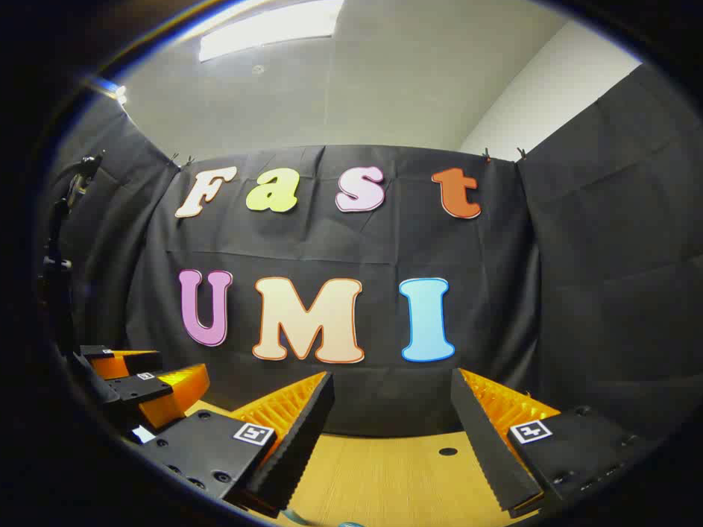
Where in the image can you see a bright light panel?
[268,27]

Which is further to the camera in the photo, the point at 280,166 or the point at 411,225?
the point at 280,166

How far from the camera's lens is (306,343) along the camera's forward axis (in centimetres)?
70.5

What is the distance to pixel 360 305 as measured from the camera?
745 millimetres

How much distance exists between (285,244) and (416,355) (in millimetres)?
612

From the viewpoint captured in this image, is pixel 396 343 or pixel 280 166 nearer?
pixel 396 343

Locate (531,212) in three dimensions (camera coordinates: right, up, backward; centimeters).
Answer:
(74.4, 25.5, -77.2)

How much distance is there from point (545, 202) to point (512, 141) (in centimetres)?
76.6

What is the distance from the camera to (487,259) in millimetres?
749

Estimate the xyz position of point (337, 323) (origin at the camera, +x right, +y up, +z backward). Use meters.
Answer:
(-0.049, -0.211, -0.726)

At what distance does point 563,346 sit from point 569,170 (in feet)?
2.466

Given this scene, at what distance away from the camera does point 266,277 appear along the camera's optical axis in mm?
779

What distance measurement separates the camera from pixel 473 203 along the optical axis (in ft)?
2.773

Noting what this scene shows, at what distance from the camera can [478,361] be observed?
0.640 m

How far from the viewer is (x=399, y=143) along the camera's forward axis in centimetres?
210.6

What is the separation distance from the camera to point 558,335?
1.779 ft

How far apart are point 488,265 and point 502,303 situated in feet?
0.534
